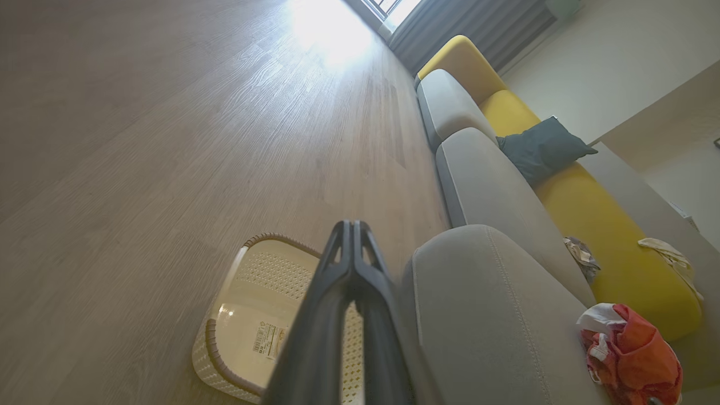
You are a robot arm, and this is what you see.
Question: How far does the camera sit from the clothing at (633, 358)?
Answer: Somewhere near 47 cm.

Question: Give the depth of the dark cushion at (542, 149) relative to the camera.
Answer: It's 164 cm away.

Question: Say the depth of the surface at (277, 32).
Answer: Maybe 129 cm.

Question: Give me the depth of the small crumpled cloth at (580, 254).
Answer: I'd estimate 115 cm.

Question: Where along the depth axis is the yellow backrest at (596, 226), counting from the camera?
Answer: Its depth is about 132 cm.

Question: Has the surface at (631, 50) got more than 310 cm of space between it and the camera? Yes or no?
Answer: no

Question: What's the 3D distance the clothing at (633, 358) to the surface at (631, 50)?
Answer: Straight line: 248 cm.

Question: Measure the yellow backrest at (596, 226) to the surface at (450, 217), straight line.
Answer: Looks like 69 cm.

